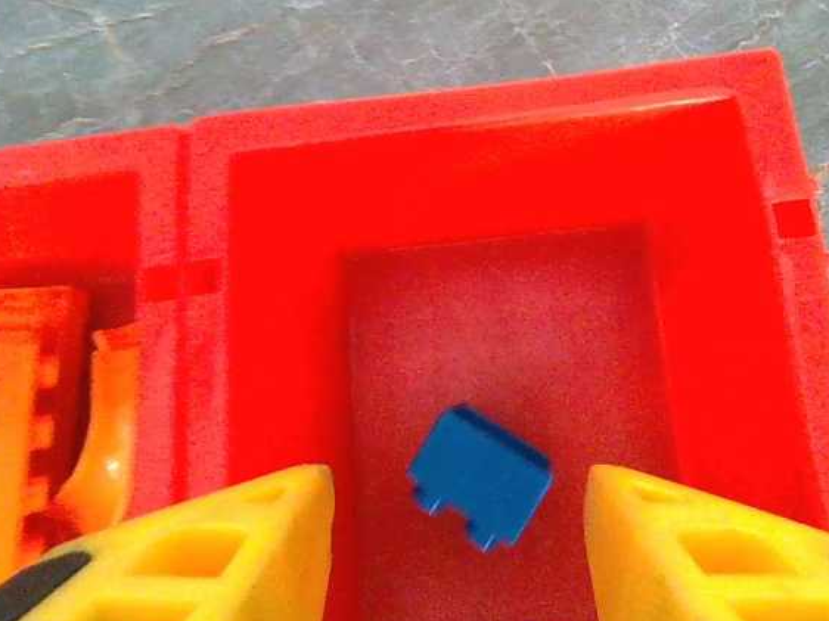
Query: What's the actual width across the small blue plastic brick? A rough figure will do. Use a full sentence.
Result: A grasp on the small blue plastic brick requires a jaw opening of about 32 mm.
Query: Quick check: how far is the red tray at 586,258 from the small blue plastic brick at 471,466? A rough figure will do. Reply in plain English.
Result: Straight-line distance, the red tray at 586,258 to the small blue plastic brick at 471,466: 74 mm.
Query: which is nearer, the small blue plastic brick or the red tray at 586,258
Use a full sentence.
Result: In this photo, of the small blue plastic brick and the red tray at 586,258, the one closer to the camera is the small blue plastic brick.
